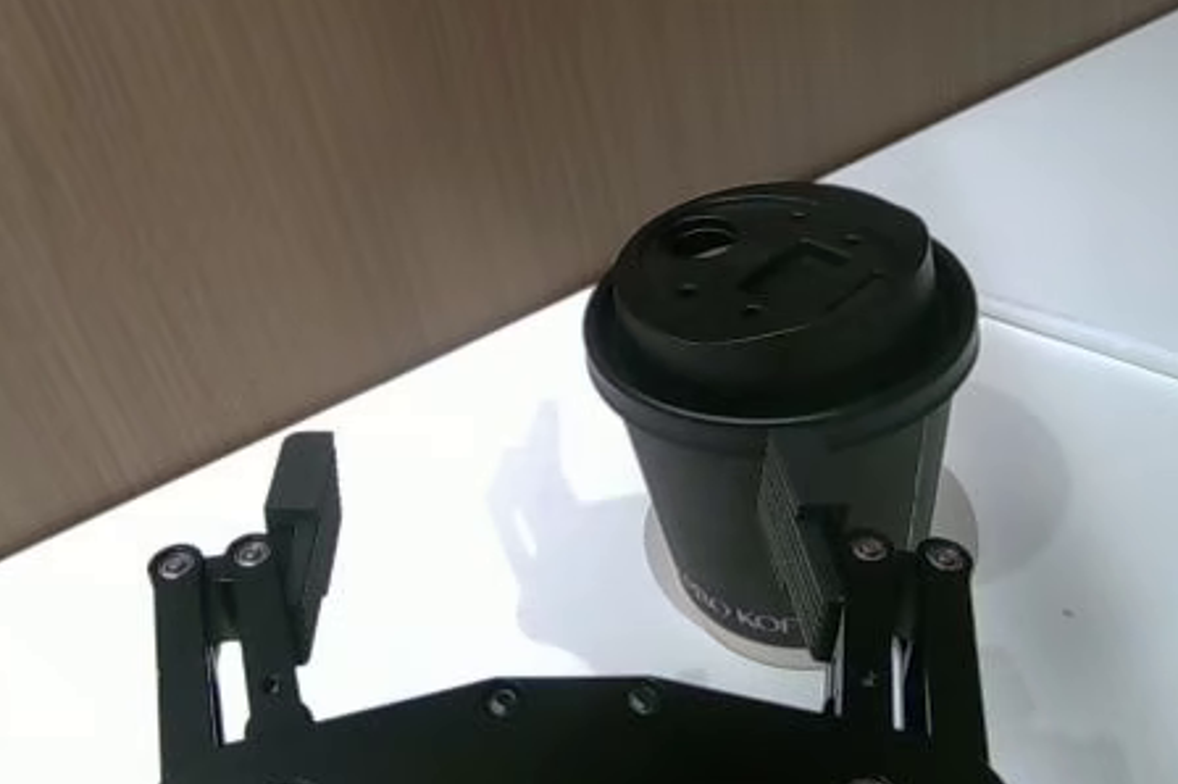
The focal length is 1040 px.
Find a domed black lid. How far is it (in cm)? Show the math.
Pixel: (792, 301)
Edge pixels: (592, 303), (974, 303)
Apparent size = 974 − 592 = 382 px
Real size ≈ 8.0 cm
Depth = focal length × real size ÷ apparent size = 1040 × 8.0 ÷ 382 = 21.8 cm
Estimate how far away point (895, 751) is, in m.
0.116
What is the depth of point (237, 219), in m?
0.362
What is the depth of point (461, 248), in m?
0.408
